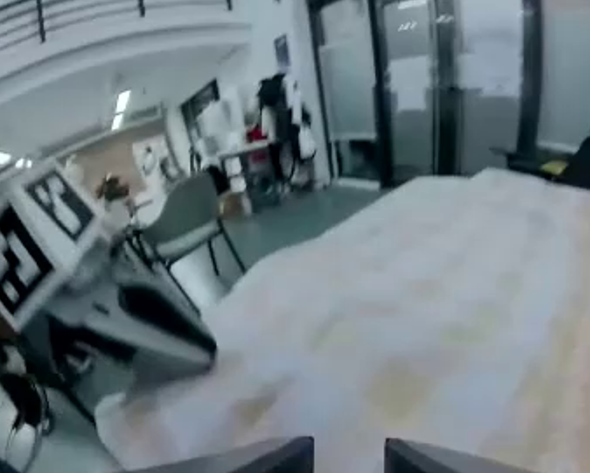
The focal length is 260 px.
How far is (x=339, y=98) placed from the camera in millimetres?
3410

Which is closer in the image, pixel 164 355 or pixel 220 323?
pixel 164 355

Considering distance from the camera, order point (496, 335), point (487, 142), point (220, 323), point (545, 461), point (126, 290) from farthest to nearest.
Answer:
point (487, 142)
point (220, 323)
point (126, 290)
point (496, 335)
point (545, 461)

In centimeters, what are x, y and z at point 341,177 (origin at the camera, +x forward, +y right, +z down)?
(398.5, 66.2, -89.5)

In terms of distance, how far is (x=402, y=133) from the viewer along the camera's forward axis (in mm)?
2838

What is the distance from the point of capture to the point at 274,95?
10.910ft

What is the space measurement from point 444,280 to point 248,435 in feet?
0.745

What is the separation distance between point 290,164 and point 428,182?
10.911 feet

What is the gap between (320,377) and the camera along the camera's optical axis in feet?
0.548

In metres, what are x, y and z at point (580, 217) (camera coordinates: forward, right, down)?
(0.258, 0.403, -0.060)

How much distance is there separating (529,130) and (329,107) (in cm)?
249.6

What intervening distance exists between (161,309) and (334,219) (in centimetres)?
260.1

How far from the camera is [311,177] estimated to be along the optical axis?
3.753 metres

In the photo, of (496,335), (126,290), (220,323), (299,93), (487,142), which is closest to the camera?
(496,335)

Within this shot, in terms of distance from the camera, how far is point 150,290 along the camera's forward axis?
213 mm

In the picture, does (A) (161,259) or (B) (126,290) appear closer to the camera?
(B) (126,290)

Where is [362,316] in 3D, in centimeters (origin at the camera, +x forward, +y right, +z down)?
(21.6, 5.7, 6.9)

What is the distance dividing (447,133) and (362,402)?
290.7cm

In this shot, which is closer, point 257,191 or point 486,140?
point 486,140

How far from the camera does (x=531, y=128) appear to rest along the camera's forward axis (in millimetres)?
1716

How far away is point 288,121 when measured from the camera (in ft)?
10.883

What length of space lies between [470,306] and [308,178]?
3.642 m

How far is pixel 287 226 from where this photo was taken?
9.309 feet
